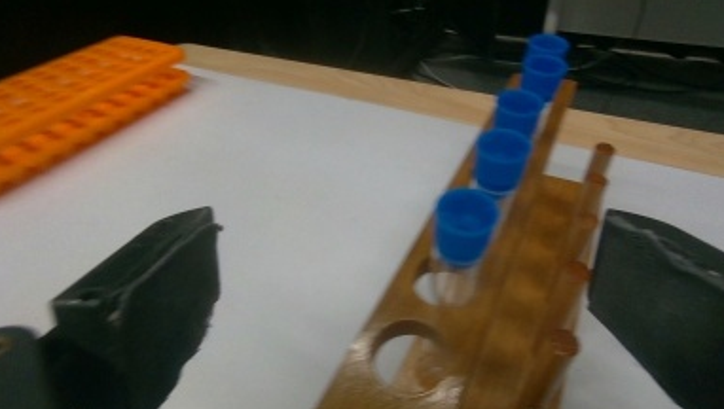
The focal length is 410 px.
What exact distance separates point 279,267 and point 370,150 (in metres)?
0.14

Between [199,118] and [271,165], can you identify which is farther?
[199,118]

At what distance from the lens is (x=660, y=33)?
4.446 feet

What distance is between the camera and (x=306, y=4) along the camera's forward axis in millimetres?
1497

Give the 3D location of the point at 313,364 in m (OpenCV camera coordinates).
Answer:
(-0.025, 0.082, 0.211)

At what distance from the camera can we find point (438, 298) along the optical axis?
5.20 inches

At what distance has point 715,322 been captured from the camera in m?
0.06

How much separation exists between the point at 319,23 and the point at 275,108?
1.26 m

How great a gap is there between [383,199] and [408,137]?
0.09 m

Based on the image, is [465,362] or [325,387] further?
[325,387]

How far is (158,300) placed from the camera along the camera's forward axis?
0.07 metres

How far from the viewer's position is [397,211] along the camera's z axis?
11.50 inches

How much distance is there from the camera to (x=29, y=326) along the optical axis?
0.806 ft

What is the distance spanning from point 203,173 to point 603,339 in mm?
308

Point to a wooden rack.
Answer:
(489,337)

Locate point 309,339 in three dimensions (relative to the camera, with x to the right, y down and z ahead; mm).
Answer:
(-28, 73, 222)

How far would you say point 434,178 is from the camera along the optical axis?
314 millimetres

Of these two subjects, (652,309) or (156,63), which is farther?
(156,63)
